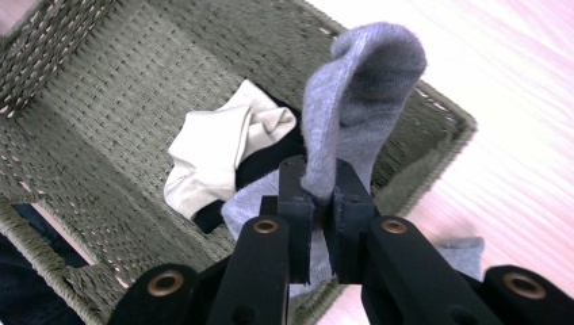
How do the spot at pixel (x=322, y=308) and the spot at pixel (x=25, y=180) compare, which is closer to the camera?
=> spot at pixel (x=322, y=308)
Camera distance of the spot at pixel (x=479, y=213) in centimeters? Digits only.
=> 28.1
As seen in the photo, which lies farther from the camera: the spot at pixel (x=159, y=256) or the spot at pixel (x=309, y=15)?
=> spot at pixel (x=159, y=256)
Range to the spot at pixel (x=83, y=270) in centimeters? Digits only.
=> 22.2
